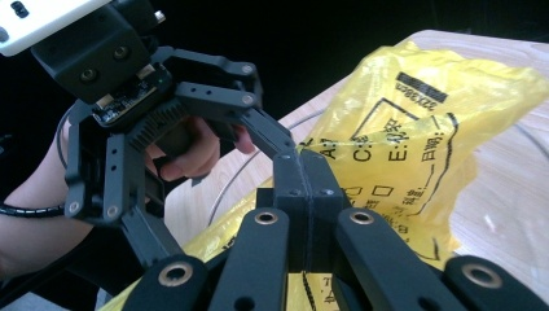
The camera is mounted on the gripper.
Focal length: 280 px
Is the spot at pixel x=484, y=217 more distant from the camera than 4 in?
yes
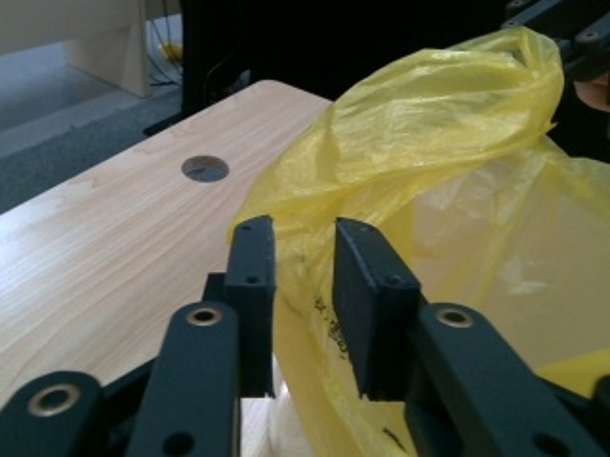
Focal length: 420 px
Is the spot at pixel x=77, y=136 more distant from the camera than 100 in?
no
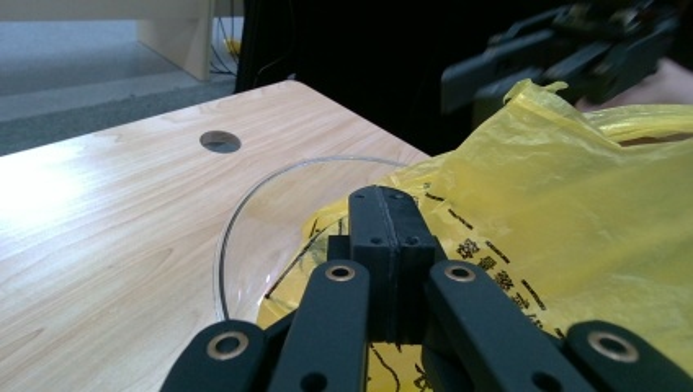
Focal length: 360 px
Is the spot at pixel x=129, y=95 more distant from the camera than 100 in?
no
